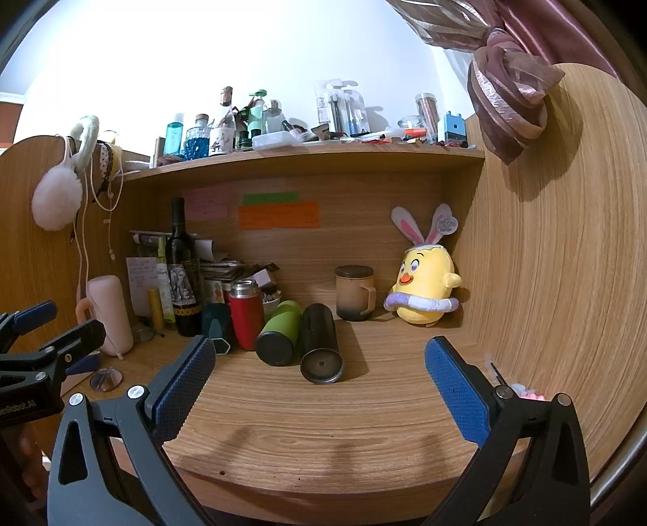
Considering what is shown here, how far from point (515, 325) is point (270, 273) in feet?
1.831

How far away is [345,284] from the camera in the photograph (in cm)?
55.0

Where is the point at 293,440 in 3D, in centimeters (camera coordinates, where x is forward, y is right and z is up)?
(23.2, -2.8, -19.4)

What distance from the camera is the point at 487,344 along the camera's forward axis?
0.368 meters

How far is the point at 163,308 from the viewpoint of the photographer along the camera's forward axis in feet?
1.628

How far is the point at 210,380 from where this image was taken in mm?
338

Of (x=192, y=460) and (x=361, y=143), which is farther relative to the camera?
(x=361, y=143)

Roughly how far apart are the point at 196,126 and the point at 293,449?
1.892 feet

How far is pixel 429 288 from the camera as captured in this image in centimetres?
46.8

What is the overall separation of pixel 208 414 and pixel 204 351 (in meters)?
0.246

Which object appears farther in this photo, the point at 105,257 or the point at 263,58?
the point at 263,58

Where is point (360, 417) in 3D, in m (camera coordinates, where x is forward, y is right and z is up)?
(0.269, 0.052, -0.185)

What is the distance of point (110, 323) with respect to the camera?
0.338 meters

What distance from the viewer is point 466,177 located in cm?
43.1

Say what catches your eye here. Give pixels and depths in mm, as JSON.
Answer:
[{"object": "dark teal cup", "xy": [216, 325], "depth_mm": 420}, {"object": "brown lidded mug", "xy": [356, 291], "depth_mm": 542}, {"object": "yellow chick plush", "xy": [425, 289], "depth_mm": 471}, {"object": "red flask", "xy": [246, 318], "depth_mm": 423}, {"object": "green cup", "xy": [280, 331], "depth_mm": 389}, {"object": "black tumbler", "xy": [320, 344], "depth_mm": 350}]

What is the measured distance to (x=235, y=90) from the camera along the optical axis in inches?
21.63

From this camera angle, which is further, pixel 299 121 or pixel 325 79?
pixel 299 121

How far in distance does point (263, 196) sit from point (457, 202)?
1.535 feet
